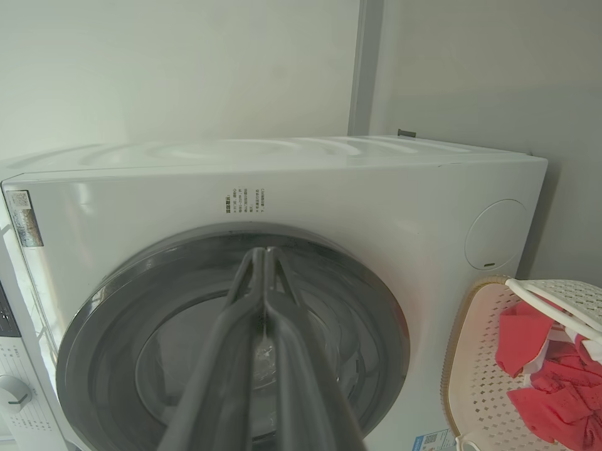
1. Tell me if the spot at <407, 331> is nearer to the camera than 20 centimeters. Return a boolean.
False
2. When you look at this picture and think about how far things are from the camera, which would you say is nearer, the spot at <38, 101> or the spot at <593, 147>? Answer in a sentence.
Measured from the camera, the closer of the spot at <38, 101> and the spot at <593, 147> is the spot at <593, 147>.
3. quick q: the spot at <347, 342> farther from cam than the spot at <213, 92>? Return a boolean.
False
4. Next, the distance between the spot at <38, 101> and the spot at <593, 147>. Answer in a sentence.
The distance from the spot at <38, 101> to the spot at <593, 147> is 113.7 centimeters.
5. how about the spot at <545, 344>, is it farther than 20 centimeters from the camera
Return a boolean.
True
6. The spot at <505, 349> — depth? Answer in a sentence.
The depth of the spot at <505, 349> is 43.7 centimeters.
